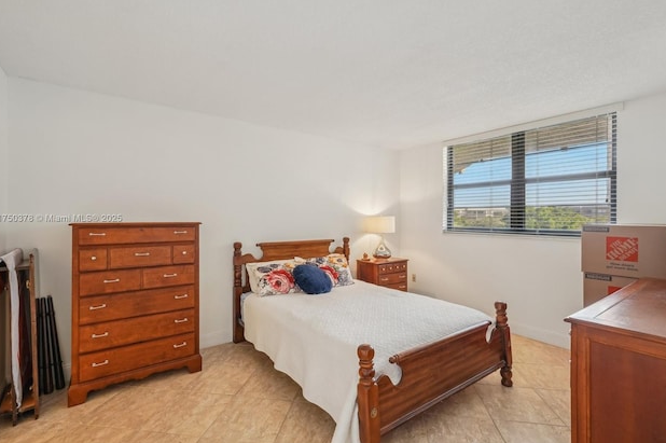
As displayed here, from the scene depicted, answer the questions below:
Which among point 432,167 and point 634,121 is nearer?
point 634,121

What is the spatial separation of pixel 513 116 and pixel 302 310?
116 inches

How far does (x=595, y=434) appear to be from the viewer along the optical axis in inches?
52.6

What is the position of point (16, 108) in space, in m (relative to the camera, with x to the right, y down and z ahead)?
(-2.44, -0.87, 2.32)

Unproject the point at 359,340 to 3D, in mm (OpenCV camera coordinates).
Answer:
(162, 732, 1902)

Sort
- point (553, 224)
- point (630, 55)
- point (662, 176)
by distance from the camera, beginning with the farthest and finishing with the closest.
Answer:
point (553, 224)
point (662, 176)
point (630, 55)

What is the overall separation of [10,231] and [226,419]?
2165 mm

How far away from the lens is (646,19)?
66.7 inches

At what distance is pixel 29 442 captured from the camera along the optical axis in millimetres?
1802

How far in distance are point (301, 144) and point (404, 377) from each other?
2.87 metres

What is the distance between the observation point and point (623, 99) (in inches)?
111

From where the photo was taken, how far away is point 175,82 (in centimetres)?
241

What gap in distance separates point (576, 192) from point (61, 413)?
188 inches

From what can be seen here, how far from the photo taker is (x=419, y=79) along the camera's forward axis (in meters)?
2.39

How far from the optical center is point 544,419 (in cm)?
206

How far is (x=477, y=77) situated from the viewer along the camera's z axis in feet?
7.74

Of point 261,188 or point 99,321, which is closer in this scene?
point 99,321

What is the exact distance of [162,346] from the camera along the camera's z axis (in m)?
2.48

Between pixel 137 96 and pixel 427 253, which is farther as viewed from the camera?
pixel 427 253

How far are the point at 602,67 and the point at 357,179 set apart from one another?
2.75m

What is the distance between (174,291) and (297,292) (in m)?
1.12

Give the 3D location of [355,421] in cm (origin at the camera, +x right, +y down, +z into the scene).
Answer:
(12, 105, 162)

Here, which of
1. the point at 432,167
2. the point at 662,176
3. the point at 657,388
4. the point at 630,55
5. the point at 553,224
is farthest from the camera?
the point at 432,167
